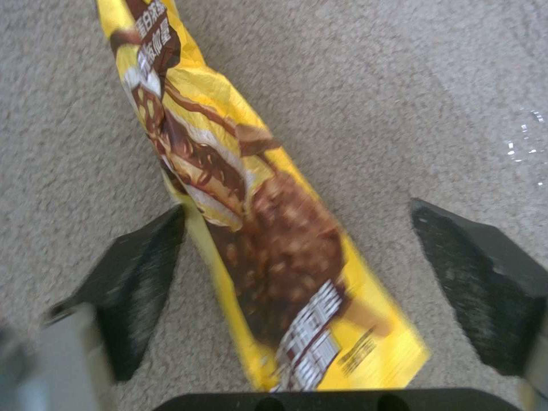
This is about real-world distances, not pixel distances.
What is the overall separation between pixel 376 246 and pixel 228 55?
10.2 centimetres

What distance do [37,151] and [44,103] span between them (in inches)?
0.66

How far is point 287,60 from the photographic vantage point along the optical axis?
137 mm

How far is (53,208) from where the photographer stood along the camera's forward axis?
0.13m

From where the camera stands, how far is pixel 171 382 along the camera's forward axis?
0.421 ft

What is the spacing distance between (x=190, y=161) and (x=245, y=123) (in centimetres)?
2.5

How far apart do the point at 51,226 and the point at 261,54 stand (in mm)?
115

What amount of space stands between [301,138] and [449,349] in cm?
11.2

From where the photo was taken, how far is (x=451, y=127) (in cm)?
14.6

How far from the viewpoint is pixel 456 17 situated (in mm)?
149

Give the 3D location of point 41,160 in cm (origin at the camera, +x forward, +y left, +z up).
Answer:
(12.6, 10.7, 1.5)

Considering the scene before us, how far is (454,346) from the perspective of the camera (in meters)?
0.14

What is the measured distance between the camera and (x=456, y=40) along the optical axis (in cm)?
14.8

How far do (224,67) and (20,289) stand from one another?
0.12m

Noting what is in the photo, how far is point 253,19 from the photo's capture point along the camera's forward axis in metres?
0.14

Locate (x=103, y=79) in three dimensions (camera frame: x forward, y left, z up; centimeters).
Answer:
(12.9, 8.0, 4.3)

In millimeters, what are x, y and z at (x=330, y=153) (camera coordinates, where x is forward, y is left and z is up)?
(138, -28, 19)

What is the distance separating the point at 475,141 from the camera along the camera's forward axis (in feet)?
0.48
